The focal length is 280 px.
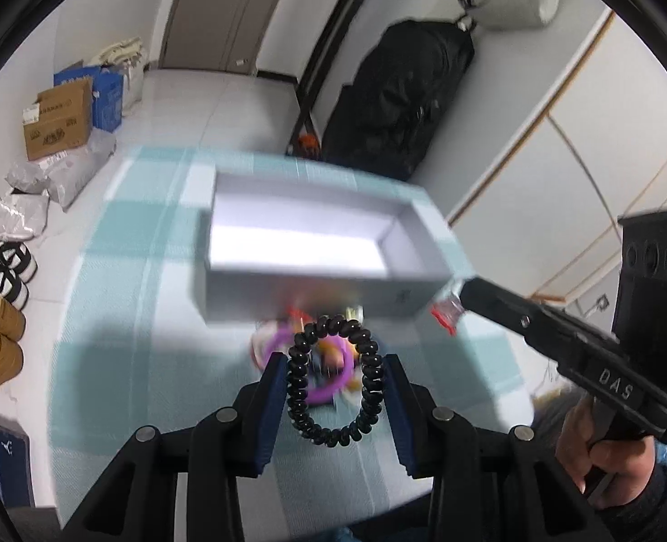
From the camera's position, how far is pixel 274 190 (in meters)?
0.22

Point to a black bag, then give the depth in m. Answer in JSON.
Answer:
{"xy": [397, 94], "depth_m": 0.428}

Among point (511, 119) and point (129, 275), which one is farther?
point (511, 119)

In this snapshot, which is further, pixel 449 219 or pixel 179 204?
pixel 449 219

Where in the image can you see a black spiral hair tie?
(334, 384)

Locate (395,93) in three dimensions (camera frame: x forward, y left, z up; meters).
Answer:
(0.428, -0.112, 0.328)

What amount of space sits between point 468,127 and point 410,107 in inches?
4.68

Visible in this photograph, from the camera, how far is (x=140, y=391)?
0.419 feet

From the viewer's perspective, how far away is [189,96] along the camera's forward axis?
130.0 centimetres

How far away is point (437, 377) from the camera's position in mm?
219

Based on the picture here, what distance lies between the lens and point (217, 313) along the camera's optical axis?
0.17 m

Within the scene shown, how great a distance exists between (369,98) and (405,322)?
44.6 centimetres

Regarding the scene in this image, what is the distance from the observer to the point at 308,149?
1113 millimetres

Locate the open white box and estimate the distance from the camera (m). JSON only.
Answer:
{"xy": [316, 257], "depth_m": 0.251}

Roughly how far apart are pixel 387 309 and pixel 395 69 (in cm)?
45.9

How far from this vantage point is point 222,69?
1.74m

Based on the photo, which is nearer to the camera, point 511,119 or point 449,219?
point 511,119

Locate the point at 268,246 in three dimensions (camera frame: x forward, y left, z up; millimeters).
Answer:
(238, 57, 22)

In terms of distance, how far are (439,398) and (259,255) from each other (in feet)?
0.64

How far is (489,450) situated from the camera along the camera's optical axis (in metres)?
0.06
